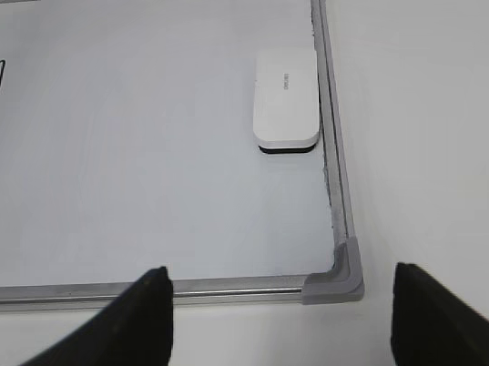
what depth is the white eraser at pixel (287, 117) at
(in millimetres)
425

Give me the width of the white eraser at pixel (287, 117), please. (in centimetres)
6.3

